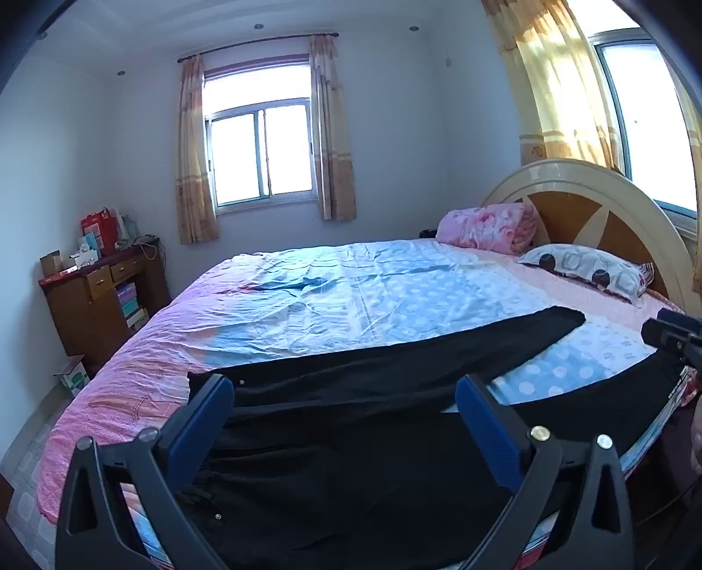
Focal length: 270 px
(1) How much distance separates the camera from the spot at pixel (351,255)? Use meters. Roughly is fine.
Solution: approx. 1.33 meters
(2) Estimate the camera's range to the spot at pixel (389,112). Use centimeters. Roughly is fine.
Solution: approx. 202 centimeters
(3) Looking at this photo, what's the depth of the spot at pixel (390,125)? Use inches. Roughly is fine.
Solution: approx. 82 inches
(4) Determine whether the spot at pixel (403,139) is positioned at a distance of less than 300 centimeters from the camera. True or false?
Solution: true
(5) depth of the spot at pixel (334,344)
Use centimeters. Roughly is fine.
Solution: approx. 56 centimeters
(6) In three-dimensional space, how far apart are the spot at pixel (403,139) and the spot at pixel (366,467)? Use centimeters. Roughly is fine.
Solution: approx. 257 centimeters
